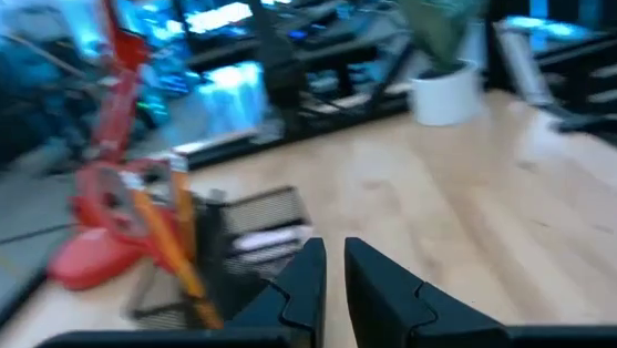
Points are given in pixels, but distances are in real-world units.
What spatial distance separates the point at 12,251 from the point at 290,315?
11.364 feet

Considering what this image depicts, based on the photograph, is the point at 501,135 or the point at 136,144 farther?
the point at 136,144

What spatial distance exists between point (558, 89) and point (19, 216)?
413.6 centimetres

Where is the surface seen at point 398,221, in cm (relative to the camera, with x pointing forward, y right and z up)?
(38.7, 9.6, -5.1)

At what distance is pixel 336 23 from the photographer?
44.49 inches

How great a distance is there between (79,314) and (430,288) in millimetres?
459

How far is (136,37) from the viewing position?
474mm

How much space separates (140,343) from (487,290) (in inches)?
11.84

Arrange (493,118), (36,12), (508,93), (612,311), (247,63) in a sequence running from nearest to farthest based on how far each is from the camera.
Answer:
(612,311), (493,118), (508,93), (247,63), (36,12)

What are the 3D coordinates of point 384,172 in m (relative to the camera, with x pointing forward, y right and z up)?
(0.486, 0.102, 0.002)

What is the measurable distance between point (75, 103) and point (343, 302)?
4529 mm

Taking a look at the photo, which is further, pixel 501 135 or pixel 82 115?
pixel 82 115

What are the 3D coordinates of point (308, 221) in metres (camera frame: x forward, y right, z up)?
(0.426, 0.000, -0.056)

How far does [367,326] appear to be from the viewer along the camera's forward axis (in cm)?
8.1

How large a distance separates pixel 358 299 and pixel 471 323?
3.4cm

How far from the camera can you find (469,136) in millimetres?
504

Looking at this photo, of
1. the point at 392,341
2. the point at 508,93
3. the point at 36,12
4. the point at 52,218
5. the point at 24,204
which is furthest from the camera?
the point at 36,12

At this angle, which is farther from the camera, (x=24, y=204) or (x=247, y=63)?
(x=24, y=204)

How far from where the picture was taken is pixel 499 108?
21.95 inches

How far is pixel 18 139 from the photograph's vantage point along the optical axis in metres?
4.415

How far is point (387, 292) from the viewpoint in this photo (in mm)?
69

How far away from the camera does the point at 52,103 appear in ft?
12.406

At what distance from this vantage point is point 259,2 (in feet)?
2.111
